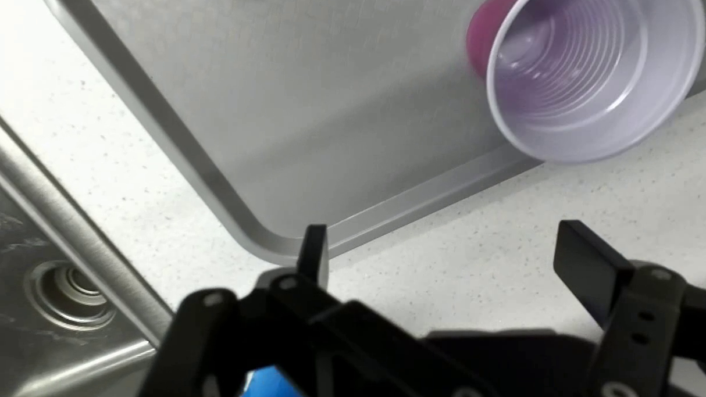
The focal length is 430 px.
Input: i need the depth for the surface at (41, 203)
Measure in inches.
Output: about 14.2 inches
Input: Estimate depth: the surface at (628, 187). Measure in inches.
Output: about 13.2 inches
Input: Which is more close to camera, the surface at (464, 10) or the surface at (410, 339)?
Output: the surface at (410, 339)
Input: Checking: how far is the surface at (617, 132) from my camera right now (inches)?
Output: about 10.1 inches
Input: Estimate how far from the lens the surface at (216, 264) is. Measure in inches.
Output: about 15.0 inches
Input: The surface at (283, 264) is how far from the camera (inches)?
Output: about 14.4 inches
